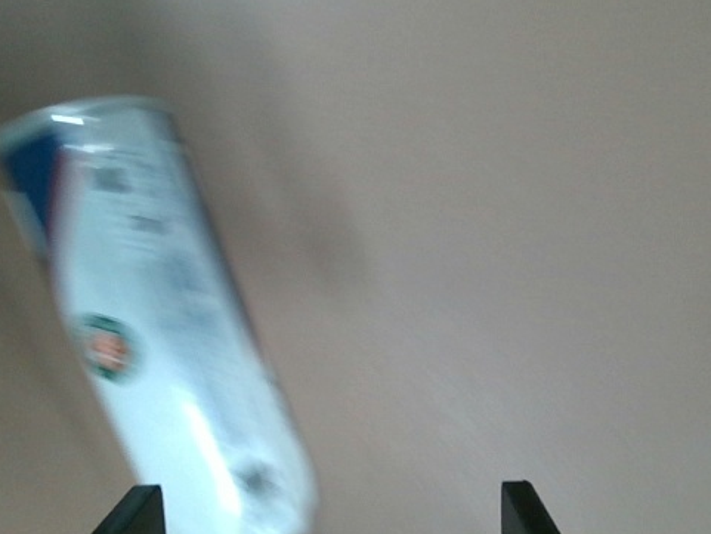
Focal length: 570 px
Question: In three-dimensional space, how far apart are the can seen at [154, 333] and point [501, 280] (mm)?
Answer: Around 180 mm.

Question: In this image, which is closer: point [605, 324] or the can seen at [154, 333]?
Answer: The can seen at [154, 333].

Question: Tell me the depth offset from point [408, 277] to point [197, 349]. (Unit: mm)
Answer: Around -62 mm.

